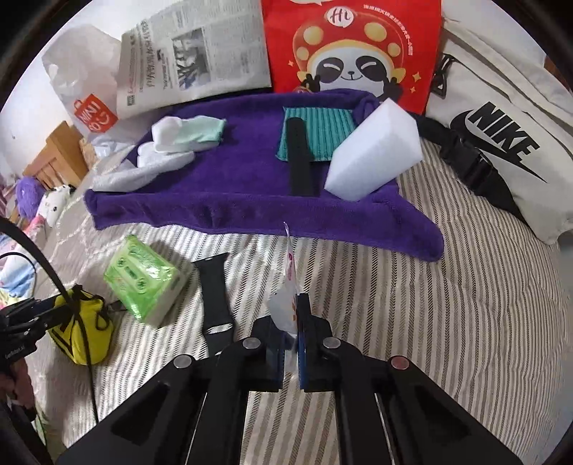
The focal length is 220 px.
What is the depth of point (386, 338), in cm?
12.9
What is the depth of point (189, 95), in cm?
27.3
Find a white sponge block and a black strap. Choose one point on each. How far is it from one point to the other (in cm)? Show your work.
White sponge block: pixel (372, 153), depth: about 13.0 cm
Black strap: pixel (301, 161), depth: about 19.8 cm
Offset in the image plane: about 4.8 cm
Depth offset = 19.8 - 13.0 = 6.8 cm
Straight-line distance = sqrt(offset in the image plane^2 + depth offset^2) = sqrt(4.8^2 + 6.8^2) = 8.3 cm
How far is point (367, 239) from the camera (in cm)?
16.1
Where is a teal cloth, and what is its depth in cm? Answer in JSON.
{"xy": [317, 132], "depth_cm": 21.9}
